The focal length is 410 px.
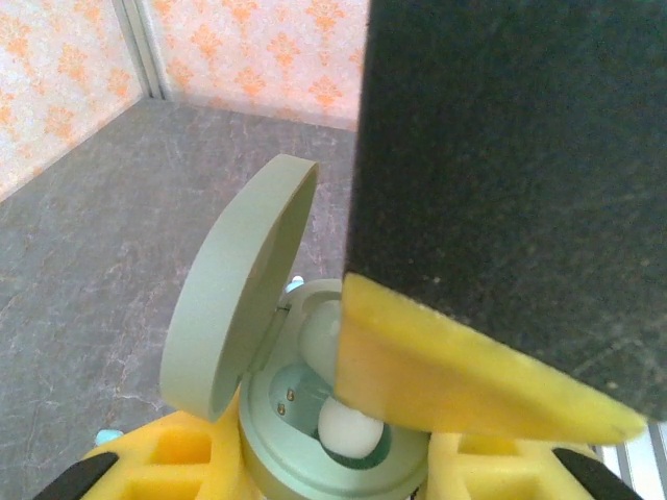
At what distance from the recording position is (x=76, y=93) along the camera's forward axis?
25.22 inches

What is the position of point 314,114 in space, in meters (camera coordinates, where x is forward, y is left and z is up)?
(0.735, 0.026, 0.246)

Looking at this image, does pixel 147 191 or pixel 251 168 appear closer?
pixel 147 191

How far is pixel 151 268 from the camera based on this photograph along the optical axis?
1.527 feet

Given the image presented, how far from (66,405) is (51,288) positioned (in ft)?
0.49

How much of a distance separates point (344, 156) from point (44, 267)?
417 millimetres

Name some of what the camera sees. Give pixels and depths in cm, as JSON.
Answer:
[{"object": "lid", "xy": [233, 293], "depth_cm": 5.8}, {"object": "mint-green charging case", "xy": [312, 459], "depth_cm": 6.7}]

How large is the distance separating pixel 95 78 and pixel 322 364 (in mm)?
764

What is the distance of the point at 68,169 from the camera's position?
0.60 metres

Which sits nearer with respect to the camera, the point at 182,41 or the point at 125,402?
the point at 125,402

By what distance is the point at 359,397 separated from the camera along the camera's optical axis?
0.204 feet

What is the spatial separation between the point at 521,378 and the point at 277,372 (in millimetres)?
52

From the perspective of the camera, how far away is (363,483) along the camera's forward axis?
66 millimetres

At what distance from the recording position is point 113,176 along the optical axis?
58.7cm

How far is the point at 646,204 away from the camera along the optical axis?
2.8 cm

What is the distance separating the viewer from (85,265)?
46.9cm

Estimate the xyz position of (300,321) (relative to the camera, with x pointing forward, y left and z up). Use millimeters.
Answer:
(95, 6, -16)

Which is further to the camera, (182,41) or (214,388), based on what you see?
(182,41)
